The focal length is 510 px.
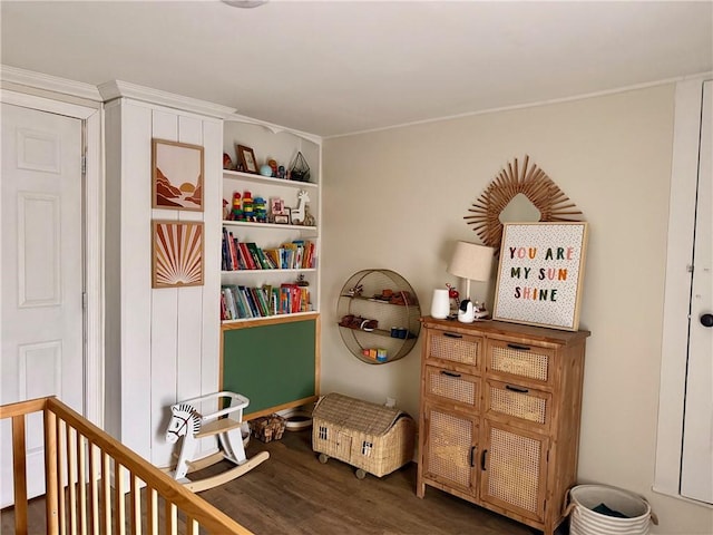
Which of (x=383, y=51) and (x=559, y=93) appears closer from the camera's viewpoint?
(x=383, y=51)

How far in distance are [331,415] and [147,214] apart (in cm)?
173

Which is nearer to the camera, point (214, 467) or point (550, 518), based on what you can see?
point (550, 518)

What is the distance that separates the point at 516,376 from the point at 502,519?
2.73 feet

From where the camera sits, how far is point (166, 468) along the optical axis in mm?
3148

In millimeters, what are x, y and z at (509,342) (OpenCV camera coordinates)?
(793, 389, 2658)

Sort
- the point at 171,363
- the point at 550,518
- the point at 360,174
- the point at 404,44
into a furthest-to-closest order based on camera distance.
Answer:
the point at 360,174 → the point at 171,363 → the point at 550,518 → the point at 404,44

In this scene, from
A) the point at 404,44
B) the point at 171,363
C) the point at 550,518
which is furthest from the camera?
the point at 171,363

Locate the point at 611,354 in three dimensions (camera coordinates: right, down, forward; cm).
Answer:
(135, 46, 272)

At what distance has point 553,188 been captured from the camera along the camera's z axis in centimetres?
287

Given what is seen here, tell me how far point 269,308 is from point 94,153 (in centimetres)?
155

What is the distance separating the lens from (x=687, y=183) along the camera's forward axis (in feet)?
8.09

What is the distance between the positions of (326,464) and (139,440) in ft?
3.90

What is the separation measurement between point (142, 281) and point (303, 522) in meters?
1.61

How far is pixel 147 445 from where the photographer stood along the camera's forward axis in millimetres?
3053

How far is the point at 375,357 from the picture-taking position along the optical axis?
11.9 ft

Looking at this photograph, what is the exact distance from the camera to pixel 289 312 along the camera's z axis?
12.9 ft

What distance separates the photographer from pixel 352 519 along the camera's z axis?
2.77m

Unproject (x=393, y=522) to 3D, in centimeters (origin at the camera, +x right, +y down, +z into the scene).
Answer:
(20, 137, 275)

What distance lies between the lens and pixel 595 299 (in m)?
2.76

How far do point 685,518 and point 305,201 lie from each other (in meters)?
3.06

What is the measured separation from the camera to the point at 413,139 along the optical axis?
3.51 m

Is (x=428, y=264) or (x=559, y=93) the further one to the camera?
(x=428, y=264)
